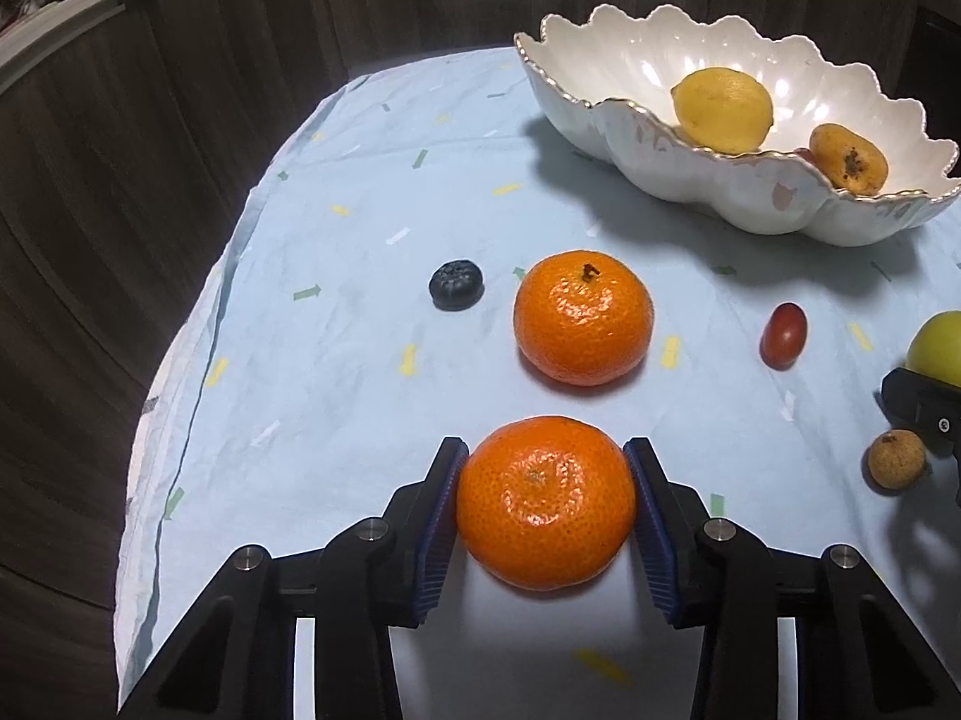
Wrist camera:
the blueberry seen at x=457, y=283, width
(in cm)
2 centimetres.
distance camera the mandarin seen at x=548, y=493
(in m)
0.09 metres.
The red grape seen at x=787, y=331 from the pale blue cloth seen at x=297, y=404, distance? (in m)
0.18 metres.
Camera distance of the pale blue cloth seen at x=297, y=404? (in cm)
14 centimetres.
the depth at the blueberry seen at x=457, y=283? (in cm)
16 centimetres.
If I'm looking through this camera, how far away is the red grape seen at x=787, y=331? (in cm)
14 centimetres.
